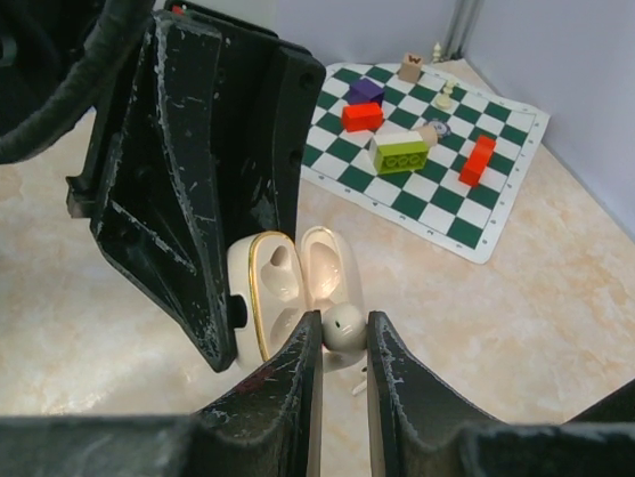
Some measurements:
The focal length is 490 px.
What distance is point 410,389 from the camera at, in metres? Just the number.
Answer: 0.085
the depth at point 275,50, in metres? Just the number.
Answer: 0.203
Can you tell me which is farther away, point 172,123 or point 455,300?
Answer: point 455,300
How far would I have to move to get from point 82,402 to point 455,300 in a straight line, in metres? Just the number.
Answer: 0.362
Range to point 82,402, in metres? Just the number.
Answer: 0.422
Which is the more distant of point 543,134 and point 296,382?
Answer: point 543,134
